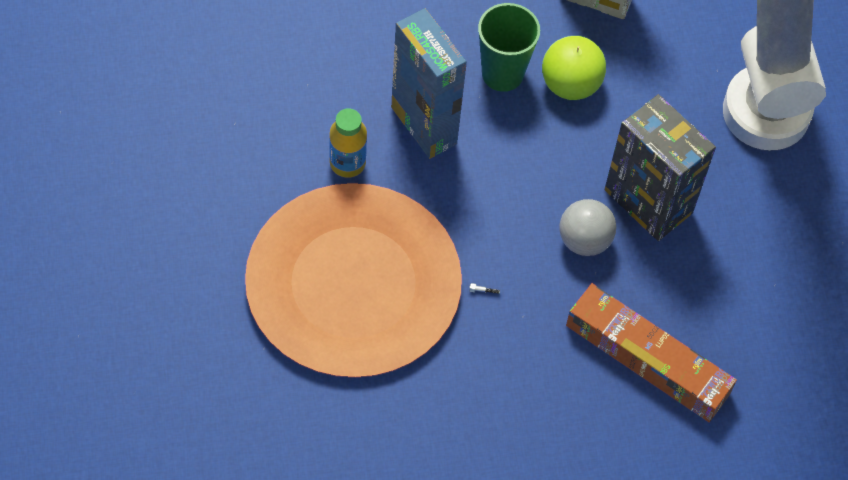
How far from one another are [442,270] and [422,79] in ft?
0.736

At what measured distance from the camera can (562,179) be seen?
2.344 metres

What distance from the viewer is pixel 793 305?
89.68 inches

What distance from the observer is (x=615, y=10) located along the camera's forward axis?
8.025ft

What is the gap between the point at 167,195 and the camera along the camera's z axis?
7.577 ft

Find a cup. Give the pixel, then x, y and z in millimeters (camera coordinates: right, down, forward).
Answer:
[506,44], at (102, -242, 2398)

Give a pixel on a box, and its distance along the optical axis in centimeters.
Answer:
(658, 167), 219.6 centimeters

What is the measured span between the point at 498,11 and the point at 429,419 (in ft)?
1.676

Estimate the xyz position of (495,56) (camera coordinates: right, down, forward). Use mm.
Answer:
(86, -220, 2318)

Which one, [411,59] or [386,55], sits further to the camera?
[386,55]

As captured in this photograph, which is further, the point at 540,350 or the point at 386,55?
the point at 386,55

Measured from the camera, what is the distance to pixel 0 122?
2.346m

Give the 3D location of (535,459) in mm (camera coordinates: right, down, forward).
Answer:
(125, 246, 2173)

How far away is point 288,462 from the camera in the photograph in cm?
215.8

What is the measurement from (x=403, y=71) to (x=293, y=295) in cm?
29.3

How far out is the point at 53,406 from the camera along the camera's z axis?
217.7cm

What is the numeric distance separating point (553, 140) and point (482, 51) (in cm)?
14.1

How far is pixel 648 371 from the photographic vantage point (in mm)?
2204

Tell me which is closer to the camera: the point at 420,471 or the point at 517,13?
the point at 420,471
